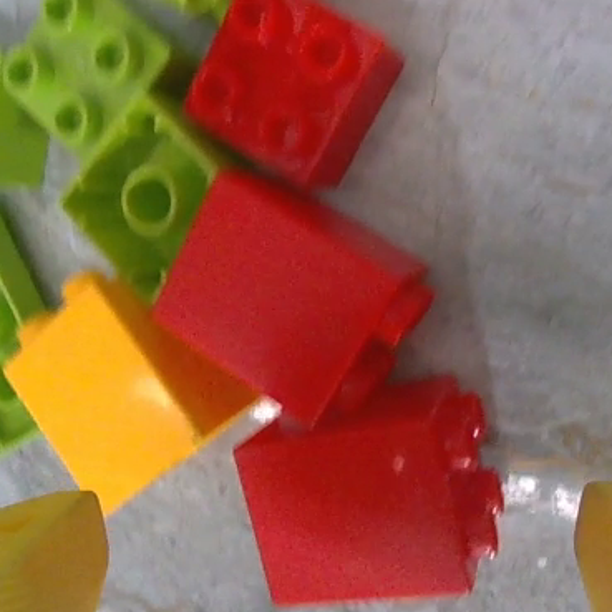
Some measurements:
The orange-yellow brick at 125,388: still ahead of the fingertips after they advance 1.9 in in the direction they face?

no

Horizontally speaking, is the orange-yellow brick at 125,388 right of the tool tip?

no

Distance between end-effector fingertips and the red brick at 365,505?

about 2.1 cm

